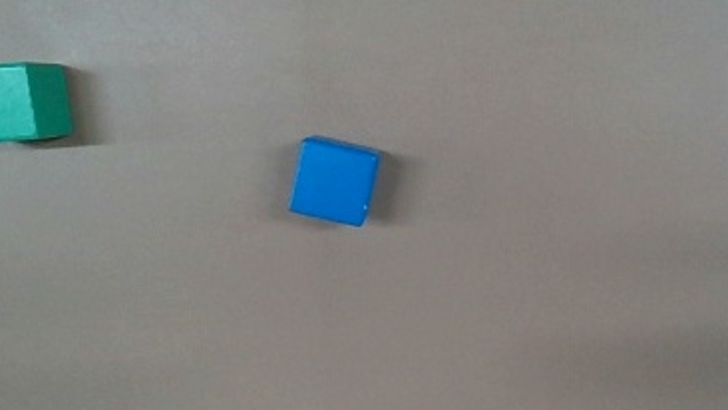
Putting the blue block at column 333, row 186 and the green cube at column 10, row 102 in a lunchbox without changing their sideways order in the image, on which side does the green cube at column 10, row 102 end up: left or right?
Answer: left
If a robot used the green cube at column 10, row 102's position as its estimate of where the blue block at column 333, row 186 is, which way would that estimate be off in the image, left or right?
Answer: left
